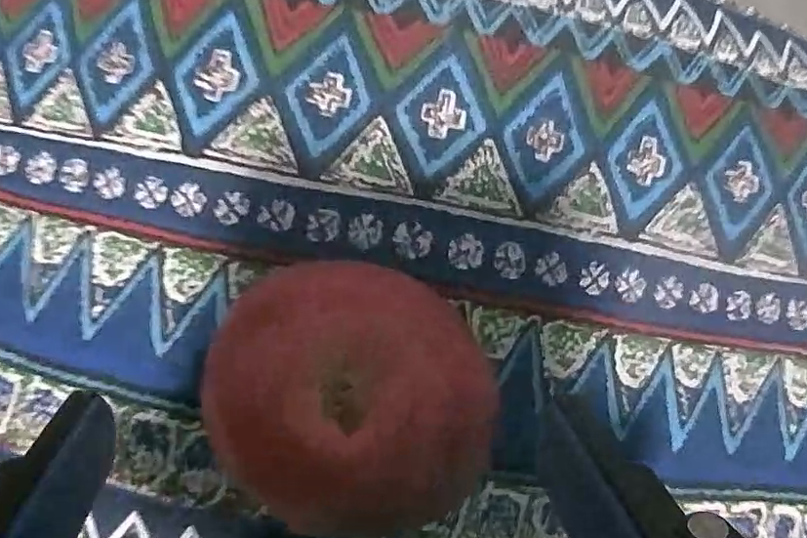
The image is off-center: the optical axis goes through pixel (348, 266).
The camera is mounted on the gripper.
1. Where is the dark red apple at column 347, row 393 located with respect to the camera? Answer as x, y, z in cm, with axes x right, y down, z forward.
(0.5, 3.0, 11.9)
